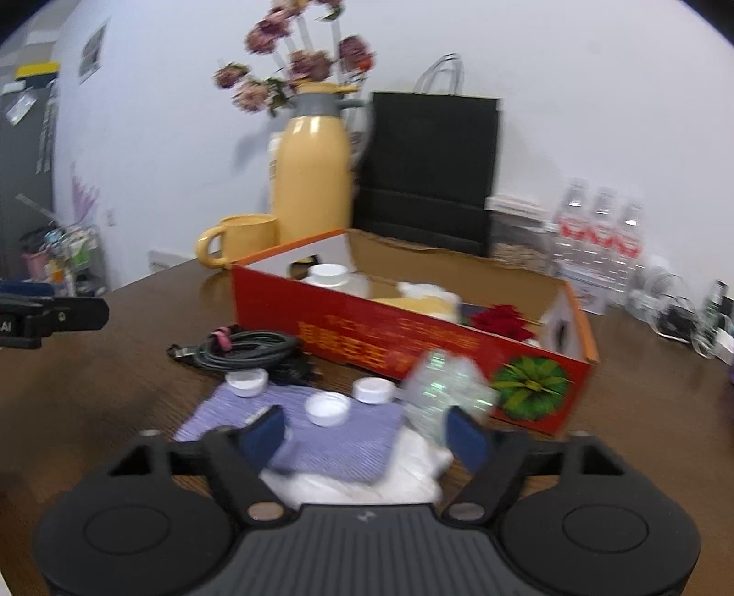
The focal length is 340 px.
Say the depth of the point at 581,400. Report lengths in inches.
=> 11 in
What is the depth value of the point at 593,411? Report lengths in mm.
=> 266 mm
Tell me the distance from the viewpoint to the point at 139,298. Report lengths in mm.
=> 399 mm
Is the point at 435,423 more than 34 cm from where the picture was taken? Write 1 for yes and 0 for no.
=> 0
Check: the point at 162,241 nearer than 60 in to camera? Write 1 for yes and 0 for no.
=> 1
